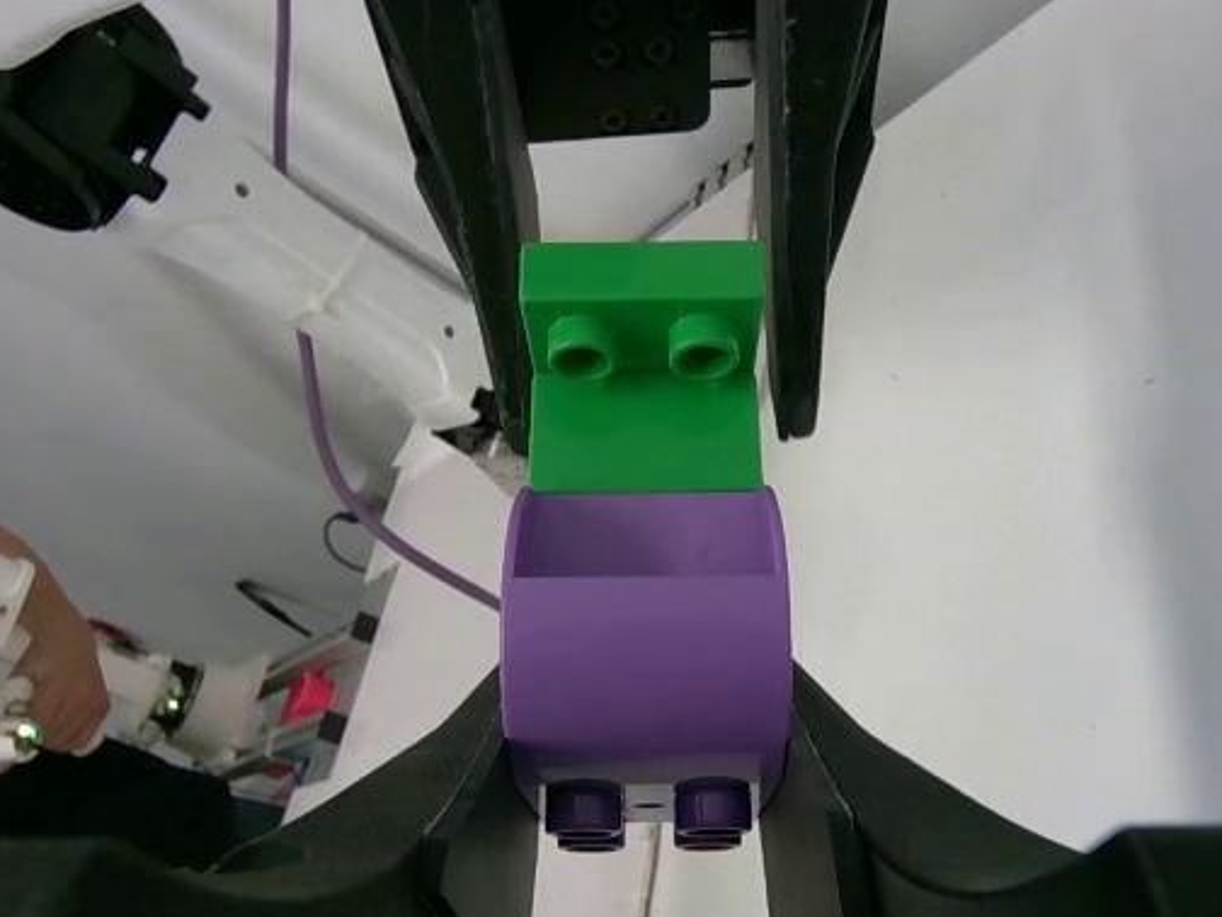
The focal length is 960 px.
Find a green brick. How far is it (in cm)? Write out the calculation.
Pixel: (626, 420)
Edges: (642, 243), (642, 491)
Size in pixels = 491 - 243 = 248 px
Real size ≈ 3.3 cm
Distance from the camera = focal length × real size / size in pixels = 960 × 3.3 / 248 = 12.8 cm
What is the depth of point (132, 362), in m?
1.241
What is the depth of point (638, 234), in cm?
91.5
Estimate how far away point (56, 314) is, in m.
1.165
